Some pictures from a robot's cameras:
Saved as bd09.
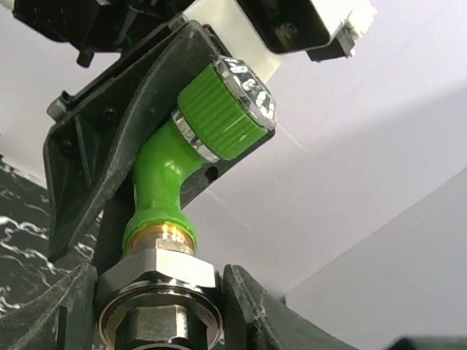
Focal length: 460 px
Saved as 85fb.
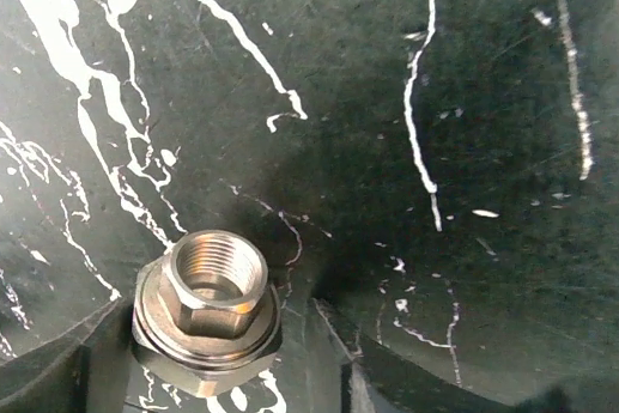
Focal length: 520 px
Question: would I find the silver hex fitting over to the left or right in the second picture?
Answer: left

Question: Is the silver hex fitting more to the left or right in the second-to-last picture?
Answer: left

